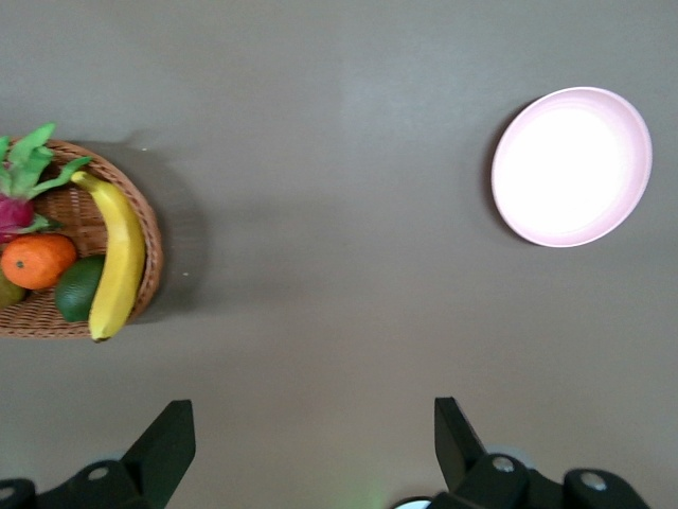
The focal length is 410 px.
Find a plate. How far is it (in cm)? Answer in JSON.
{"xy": [573, 158], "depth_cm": 52.5}
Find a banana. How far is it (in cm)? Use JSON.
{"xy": [125, 249], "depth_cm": 49.0}
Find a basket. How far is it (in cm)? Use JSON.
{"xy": [34, 318], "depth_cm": 53.1}
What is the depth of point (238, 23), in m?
0.49
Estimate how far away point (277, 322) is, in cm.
58.5
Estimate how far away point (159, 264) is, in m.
0.49
